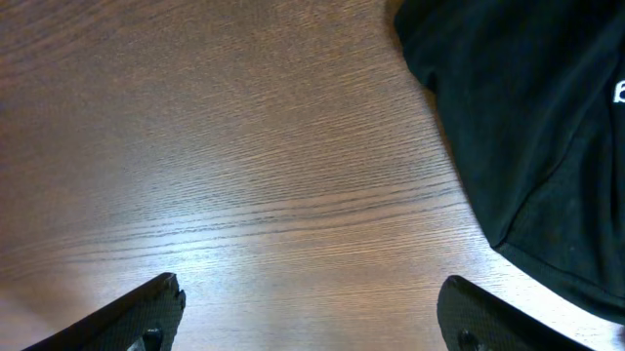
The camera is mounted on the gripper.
What is the remaining forward travel for the fingers to reach the black garment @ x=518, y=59 in cm?
Around 9.0 centimetres to go.
Shift needed to aim at the black garment, excluding any forward motion in cm?
Slide 10.0 centimetres to the right and 5.9 centimetres up.
